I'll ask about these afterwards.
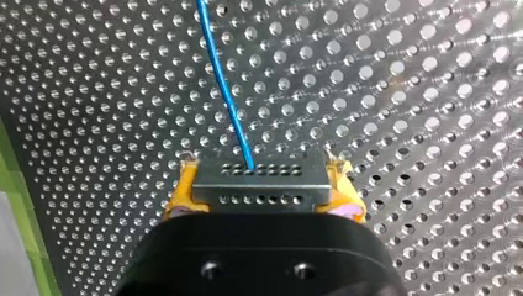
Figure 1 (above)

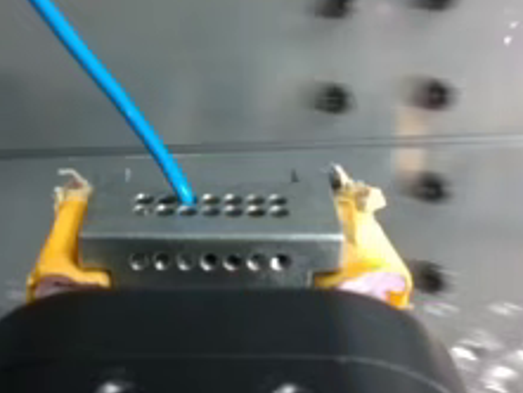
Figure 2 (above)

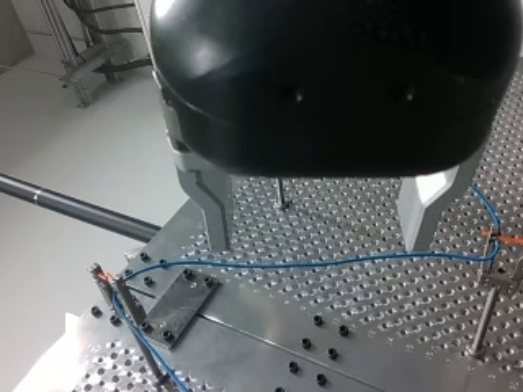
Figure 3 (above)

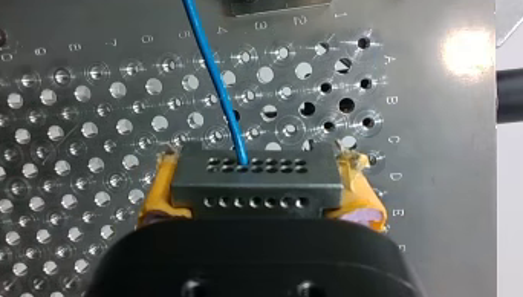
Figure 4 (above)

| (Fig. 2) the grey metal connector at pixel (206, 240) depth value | 4.4 in. |
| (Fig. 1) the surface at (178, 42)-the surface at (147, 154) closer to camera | The surface at (178, 42). |
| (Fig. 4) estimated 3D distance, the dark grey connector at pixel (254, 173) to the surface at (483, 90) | 7.3 in. |
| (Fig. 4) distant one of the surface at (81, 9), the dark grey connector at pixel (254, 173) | The surface at (81, 9). |
